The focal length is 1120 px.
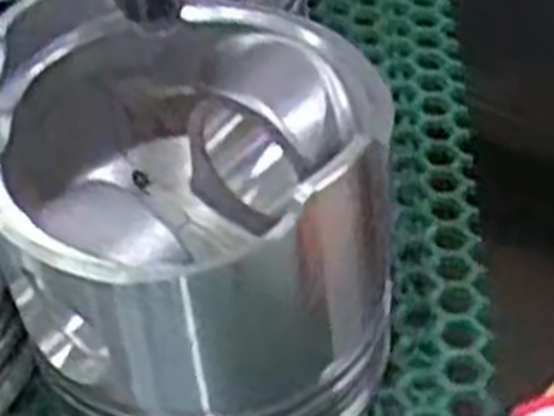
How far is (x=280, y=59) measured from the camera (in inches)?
10.69

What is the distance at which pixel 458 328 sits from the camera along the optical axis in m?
0.297

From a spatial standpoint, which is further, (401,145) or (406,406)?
(401,145)

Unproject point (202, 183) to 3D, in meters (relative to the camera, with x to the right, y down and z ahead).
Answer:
(-0.019, -0.006, 0.295)

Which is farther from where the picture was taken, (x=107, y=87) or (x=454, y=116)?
(x=454, y=116)

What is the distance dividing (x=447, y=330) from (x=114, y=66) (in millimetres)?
110

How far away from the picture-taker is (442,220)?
0.326 m

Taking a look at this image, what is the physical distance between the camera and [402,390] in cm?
28.7

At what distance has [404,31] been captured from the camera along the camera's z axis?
1.283 feet

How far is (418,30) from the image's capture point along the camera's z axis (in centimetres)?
39.0

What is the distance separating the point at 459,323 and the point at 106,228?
0.355ft

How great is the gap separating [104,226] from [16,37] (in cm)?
5.1

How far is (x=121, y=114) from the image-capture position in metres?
0.296

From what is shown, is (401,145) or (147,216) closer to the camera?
(147,216)

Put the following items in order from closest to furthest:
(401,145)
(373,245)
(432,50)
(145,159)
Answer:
(373,245) → (145,159) → (401,145) → (432,50)

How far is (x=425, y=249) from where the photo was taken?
320 millimetres

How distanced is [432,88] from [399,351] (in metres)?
0.110

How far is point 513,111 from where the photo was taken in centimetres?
116.3

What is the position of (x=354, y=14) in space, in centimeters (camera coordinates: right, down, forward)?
(2.7, -6.8, 39.8)

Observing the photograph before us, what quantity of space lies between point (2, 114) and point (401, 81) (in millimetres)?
157

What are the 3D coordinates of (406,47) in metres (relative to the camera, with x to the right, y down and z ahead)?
(0.044, -0.054, 0.384)

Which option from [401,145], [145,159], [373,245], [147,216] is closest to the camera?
[147,216]

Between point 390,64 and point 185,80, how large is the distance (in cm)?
11.0
